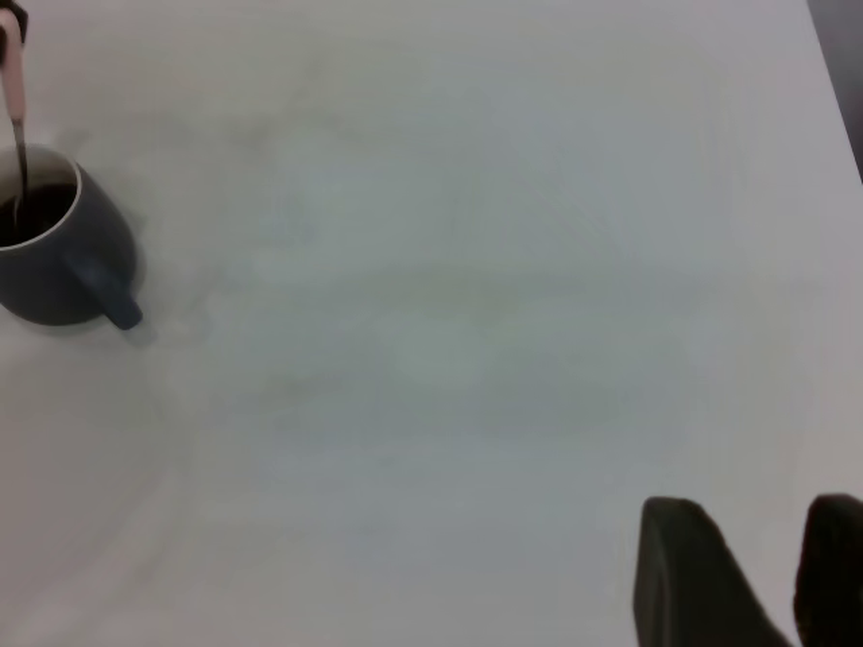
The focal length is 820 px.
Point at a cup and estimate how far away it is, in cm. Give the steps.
Position in the image: (64, 276)
Edge pixels: (69, 323), (77, 165)
Size in the image = √((77 − 69)² + (323 − 165)²) = 158 px
Physical size ≈ 10.3 cm
Distance from the camera = focal length × physical size ÷ size in the image = 820 × 10.3 ÷ 158 = 53.5 cm
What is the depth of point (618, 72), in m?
0.645
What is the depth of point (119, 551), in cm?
46.9
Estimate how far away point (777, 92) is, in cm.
63.3
